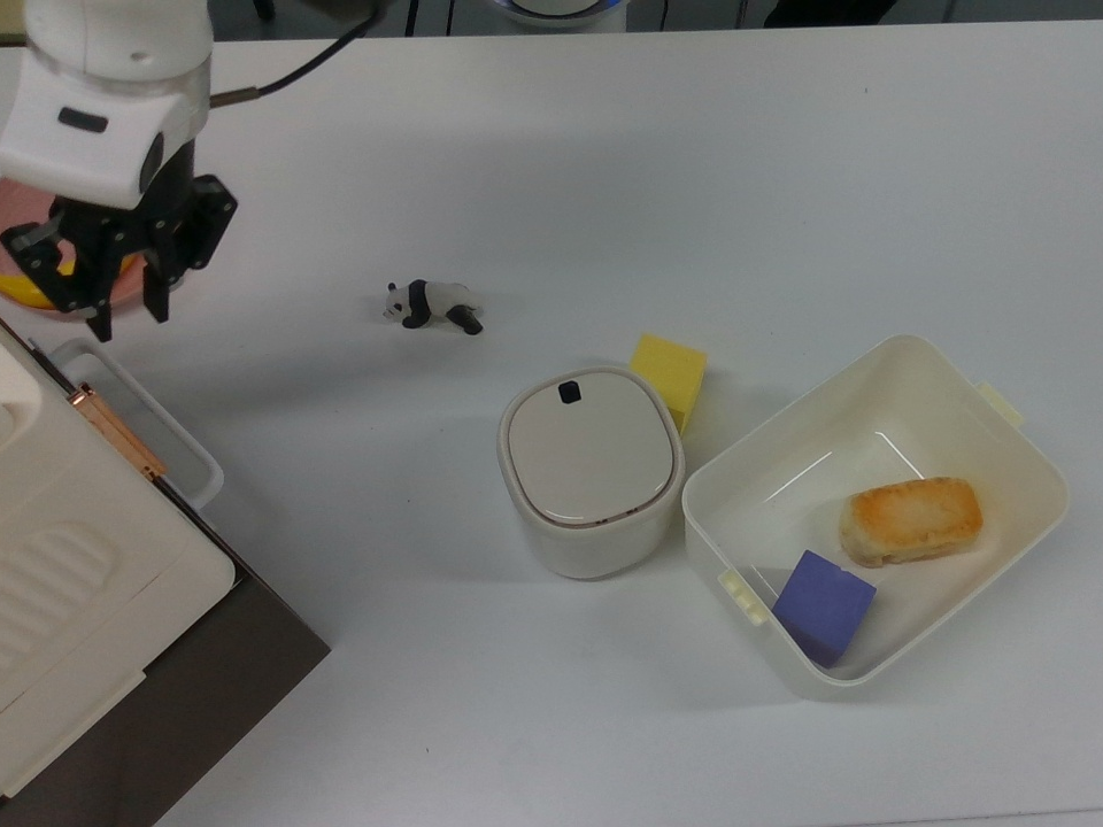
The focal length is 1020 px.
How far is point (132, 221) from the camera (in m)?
0.58
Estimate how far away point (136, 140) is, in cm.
50.6
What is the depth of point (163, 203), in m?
0.58
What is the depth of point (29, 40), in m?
0.50
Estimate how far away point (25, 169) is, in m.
0.49
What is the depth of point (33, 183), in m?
0.49
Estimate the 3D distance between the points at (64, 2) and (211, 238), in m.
0.21
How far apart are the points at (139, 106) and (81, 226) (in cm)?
11.6
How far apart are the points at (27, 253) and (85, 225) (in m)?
0.03
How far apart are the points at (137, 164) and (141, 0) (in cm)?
7.7
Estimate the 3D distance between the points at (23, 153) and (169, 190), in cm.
9.8
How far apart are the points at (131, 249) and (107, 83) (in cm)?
15.3
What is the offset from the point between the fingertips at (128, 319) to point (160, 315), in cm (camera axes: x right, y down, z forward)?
2.0, -0.3, 0.3
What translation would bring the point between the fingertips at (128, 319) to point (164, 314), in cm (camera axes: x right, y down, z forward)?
2.3, -0.4, 0.5
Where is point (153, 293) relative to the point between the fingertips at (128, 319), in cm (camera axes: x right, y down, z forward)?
1.9, -1.7, -0.5
